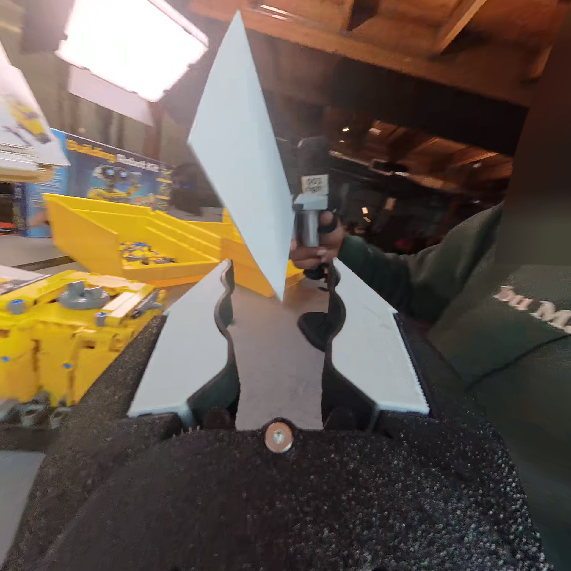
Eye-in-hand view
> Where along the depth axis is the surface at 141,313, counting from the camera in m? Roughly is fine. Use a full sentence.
From the lens, the surface at 141,313 is about 0.18 m away.
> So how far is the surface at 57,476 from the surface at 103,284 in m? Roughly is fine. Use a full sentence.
The direct distance between the surface at 57,476 and the surface at 103,284 works out to 0.19 m.
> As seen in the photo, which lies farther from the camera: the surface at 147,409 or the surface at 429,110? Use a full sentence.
Of the surface at 147,409 and the surface at 429,110, the one sitting further away is the surface at 429,110.
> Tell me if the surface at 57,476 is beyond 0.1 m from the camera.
no
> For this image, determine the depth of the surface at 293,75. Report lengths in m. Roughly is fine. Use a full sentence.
Along the camera's viewing axis, the surface at 293,75 is 3.64 m out.
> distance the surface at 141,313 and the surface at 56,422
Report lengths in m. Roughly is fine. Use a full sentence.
Measured in 3D, the distance from the surface at 141,313 to the surface at 56,422 is 0.09 m.
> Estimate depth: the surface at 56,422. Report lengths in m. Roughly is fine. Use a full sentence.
Relative to the camera, the surface at 56,422 sits at a depth of 0.16 m.
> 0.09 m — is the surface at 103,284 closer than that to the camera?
no
